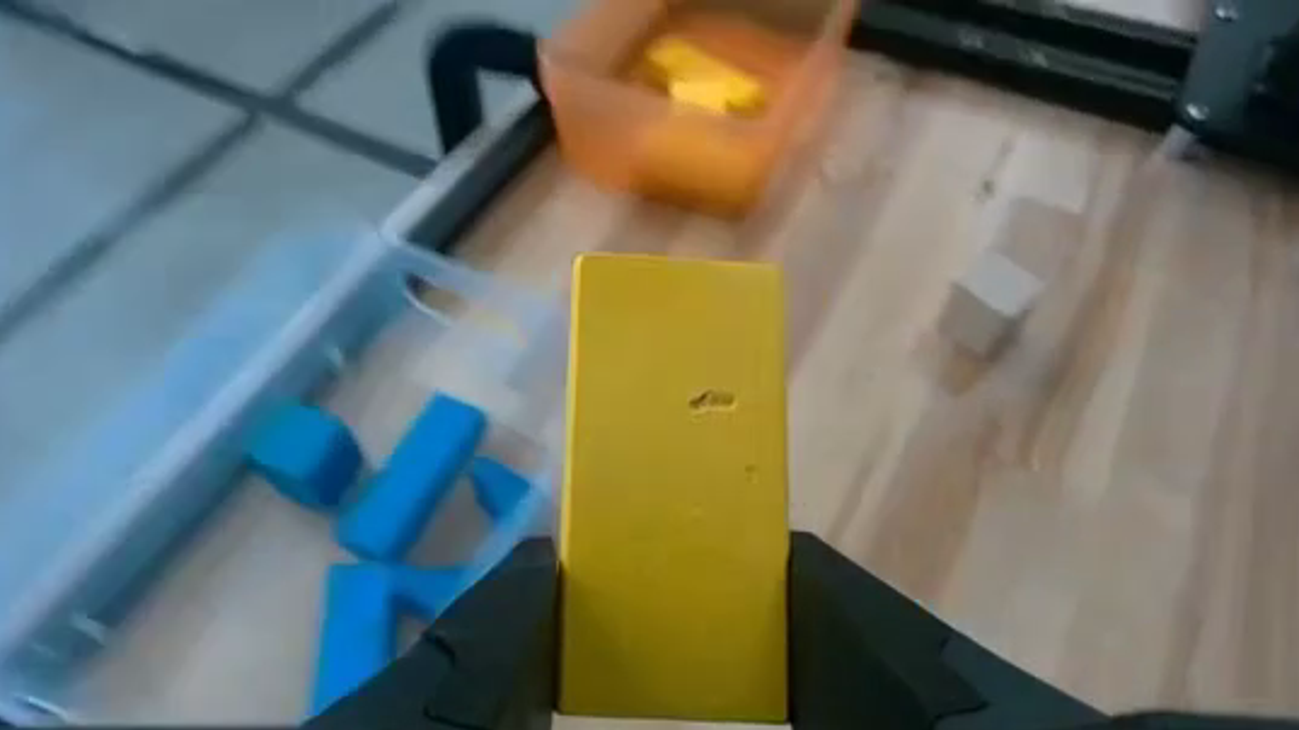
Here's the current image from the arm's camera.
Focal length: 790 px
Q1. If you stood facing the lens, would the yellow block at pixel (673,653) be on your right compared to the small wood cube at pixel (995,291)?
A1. yes

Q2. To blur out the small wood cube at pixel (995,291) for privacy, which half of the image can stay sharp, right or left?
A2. left

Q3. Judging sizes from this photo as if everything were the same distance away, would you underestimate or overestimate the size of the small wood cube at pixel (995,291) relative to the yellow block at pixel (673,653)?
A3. underestimate

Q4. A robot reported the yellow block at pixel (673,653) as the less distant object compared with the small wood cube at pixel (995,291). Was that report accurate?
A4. yes

